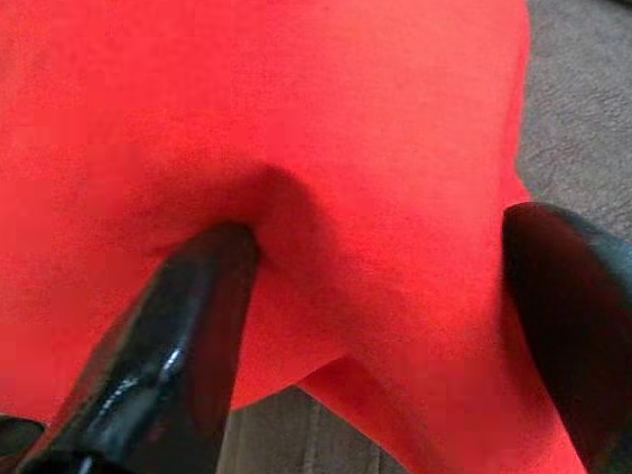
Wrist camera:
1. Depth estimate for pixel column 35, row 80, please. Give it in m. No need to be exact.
roughly 0.10 metres
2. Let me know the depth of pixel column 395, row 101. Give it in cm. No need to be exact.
roughly 8 centimetres
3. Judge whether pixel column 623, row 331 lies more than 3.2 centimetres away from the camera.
yes
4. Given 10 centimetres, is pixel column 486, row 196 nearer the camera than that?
yes
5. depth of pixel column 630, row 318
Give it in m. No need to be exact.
roughly 0.06 metres
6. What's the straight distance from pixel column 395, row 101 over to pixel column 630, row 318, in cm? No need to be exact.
roughly 5 centimetres
